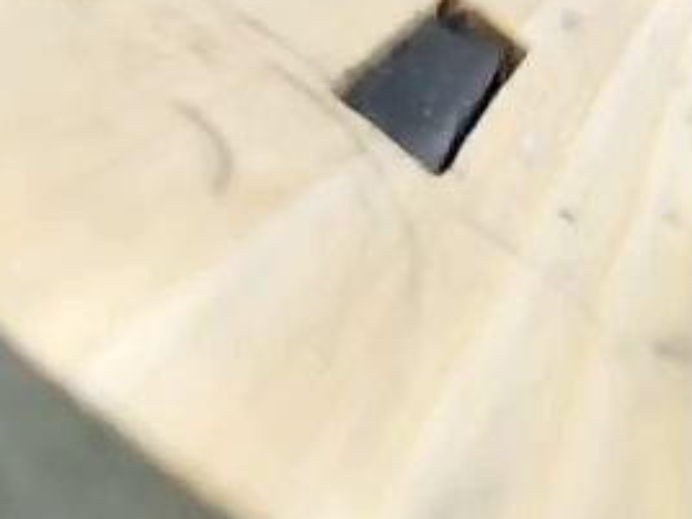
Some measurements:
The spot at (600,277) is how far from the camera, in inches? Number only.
2.9

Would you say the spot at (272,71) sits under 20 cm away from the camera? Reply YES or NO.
YES.

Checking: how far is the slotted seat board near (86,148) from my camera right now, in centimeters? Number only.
6.2

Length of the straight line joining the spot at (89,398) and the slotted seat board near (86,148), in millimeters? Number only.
22

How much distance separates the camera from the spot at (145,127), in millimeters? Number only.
66

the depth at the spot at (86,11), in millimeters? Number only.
71

